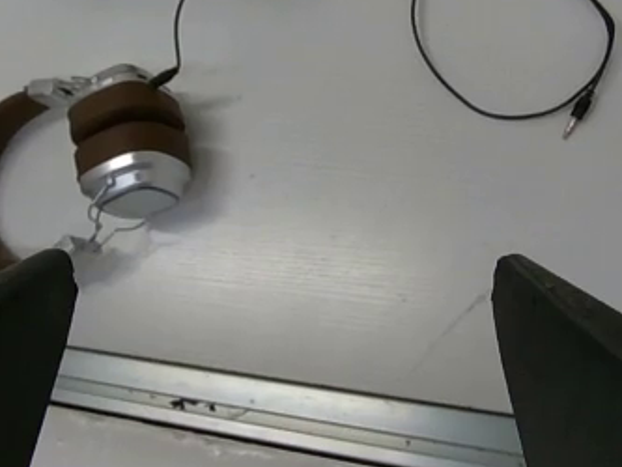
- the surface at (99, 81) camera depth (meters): 0.504
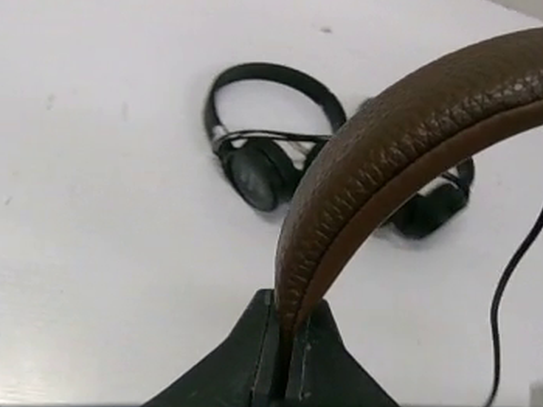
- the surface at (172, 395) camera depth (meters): 0.086
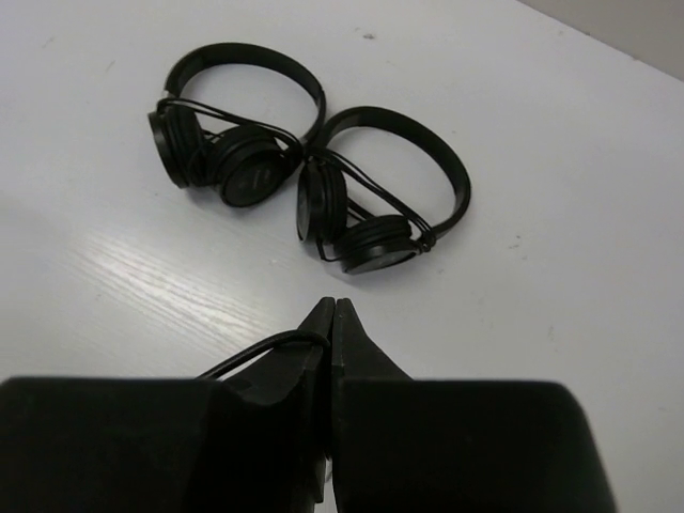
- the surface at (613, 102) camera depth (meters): 0.471
